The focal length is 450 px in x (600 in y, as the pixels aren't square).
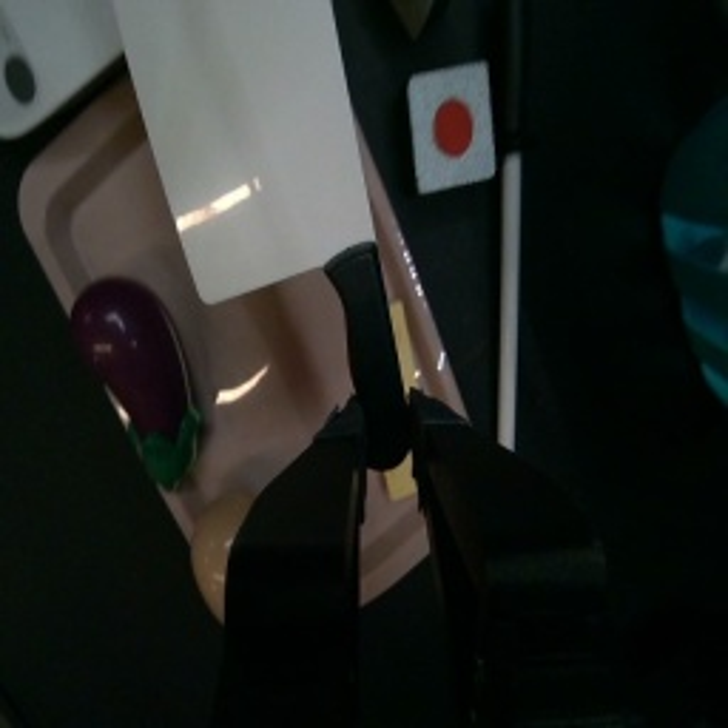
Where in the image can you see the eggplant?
[129, 342]

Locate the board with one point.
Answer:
[72, 214]

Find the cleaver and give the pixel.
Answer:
(243, 129)

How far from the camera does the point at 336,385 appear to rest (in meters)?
0.252
